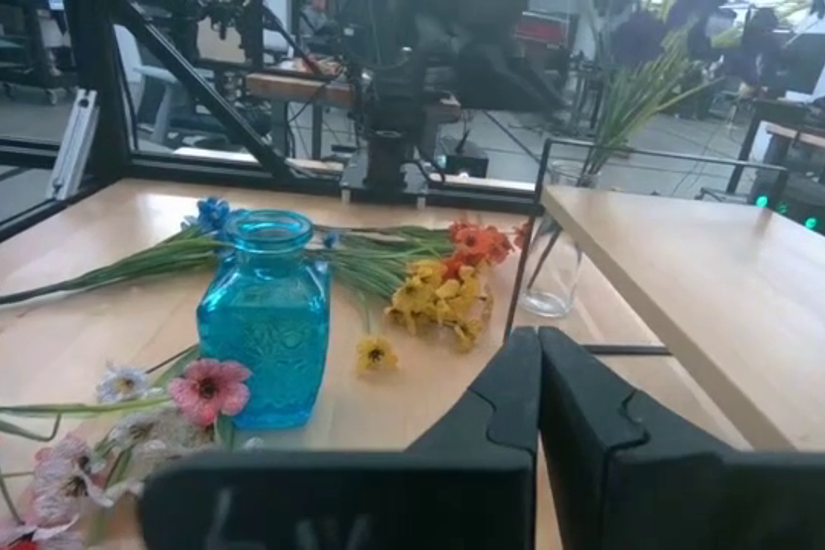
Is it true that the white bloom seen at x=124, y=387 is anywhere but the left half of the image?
no

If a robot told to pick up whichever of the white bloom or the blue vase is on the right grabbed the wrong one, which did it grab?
the white bloom

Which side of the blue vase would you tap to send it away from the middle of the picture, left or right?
right

